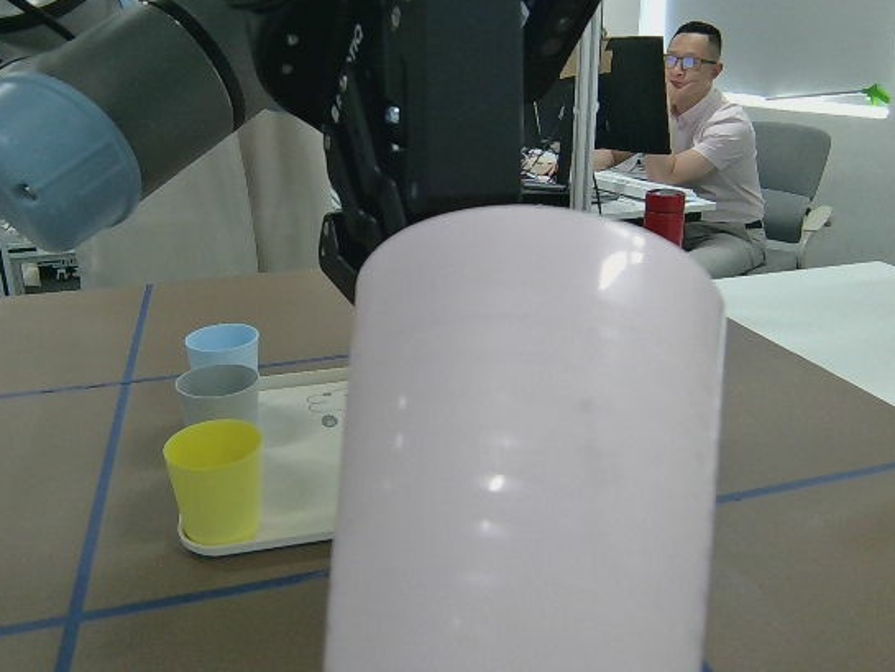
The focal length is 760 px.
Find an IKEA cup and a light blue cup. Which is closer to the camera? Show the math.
IKEA cup: at (230, 490), depth ≈ 58.3 cm
Light blue cup: at (220, 344), depth ≈ 83.3 cm
Compare the depths: 58.3 < 83.3
Closer: IKEA cup
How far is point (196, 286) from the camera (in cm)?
126.4
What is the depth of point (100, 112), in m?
0.341
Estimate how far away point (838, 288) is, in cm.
146.0
